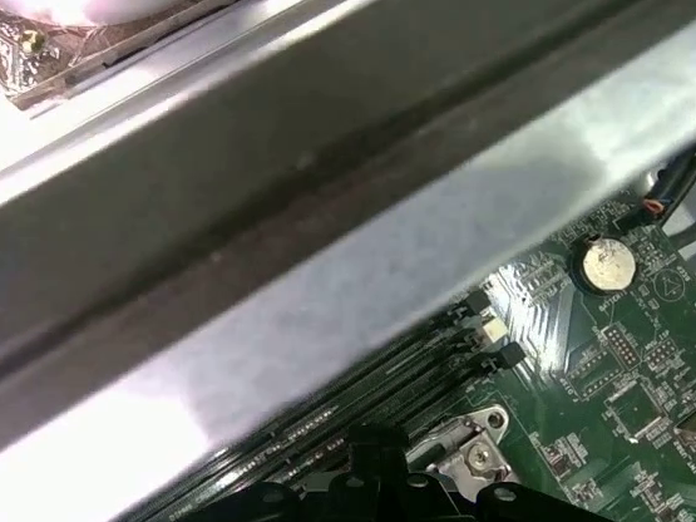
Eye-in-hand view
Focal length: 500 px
Q: Which sits in front relative to the camera, pixel (484, 491) or pixel (406, 85)?
A: Pixel (406, 85)
Q: Which sits in front relative to the camera, pixel (54, 481) or pixel (522, 286)?
A: Pixel (54, 481)
Q: From where this photo was taken, how far away is pixel (684, 170)? Roughly is fine. Write numbers in words.
A: Two hundred three millimetres
Q: Give the depth of pixel (531, 372) relative to the camera. Roughly is fine. Write numbers in words.
A: One hundred eighty millimetres
Q: From the camera, how far is pixel (568, 325)? Roughly is fine. Write numbers in words.
A: One hundred eighty-four millimetres
